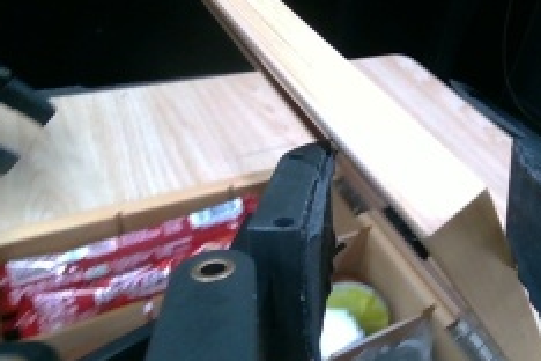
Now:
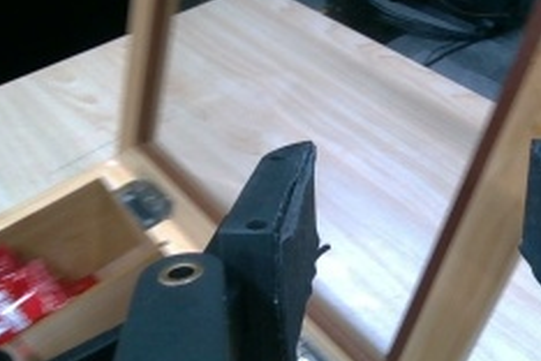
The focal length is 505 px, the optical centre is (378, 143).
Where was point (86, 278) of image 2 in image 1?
hidden
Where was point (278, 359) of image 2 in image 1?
on the gripper
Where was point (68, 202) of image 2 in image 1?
hidden
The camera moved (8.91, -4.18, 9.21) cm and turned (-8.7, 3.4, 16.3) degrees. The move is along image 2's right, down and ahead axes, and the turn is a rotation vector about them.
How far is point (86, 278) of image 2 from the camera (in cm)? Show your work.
In image 1: hidden, so can't triangulate
Estimated depth ≈ 30.2 cm
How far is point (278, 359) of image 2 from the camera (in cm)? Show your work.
In image 1: it moves with the camera, so can't triangulate
Estimated depth ≈ 7.4 cm
